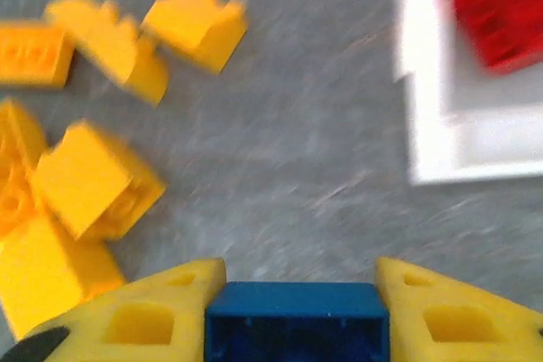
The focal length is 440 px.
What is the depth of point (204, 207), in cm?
20.3
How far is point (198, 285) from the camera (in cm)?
7.7
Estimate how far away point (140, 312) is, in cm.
7.1
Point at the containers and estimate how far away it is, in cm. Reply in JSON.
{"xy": [437, 148], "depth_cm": 15.3}
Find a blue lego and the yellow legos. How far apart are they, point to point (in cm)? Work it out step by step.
Blue lego: pixel (297, 335), depth ≈ 7.4 cm
Yellow legos: pixel (90, 182), depth ≈ 18.2 cm
Offset in the image plane ≈ 8.8 cm
Depth offset = 18.2 - 7.4 = 10.8 cm
Straight-line distance = √(offset in the image plane² + depth offset²) = √(8.8² + 10.8²) = 13.9 cm
